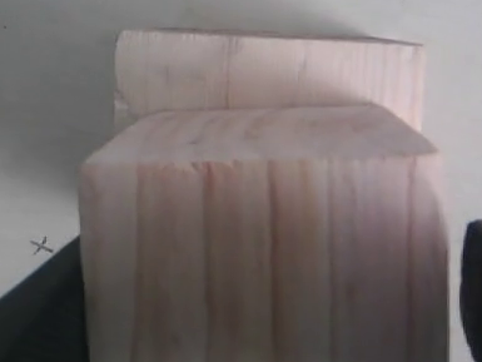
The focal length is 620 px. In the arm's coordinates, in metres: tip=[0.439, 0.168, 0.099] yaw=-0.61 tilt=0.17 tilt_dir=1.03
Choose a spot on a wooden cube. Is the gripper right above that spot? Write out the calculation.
Wooden cube: at (264, 247)
Where the gripper would land: (286, 275)
Offset right in the picture ≈ -0.004 m
Offset up in the picture ≈ 0.015 m
Picture right, in the arm's axes = (cos(yaw), sin(yaw)) = (cos(-0.61), sin(-0.61)) = (0.820, -0.573)
Picture up, in the arm's axes = (-sin(yaw), cos(yaw)) = (0.573, 0.820)
Move = offset right × picture right + offset up × picture up = -0.004 × (0.820, -0.573) + 0.015 × (0.573, 0.820) = (0.005, 0.015) m
New position = tip + move = (0.439, 0.168) + (0.005, 0.015) = (0.444, 0.183) m
Distance to move = √(0.005² + 0.015²) = 0.016 m
Lined up (within 0.02 m)? 0.016 < 0.02, so yes
